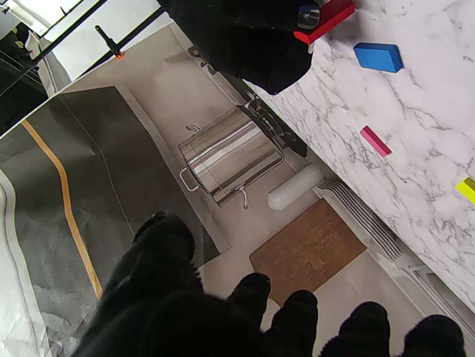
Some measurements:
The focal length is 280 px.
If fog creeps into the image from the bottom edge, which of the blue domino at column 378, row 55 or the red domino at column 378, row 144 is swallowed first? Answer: the red domino
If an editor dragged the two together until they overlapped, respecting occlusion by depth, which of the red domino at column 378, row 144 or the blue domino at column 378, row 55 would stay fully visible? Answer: the blue domino
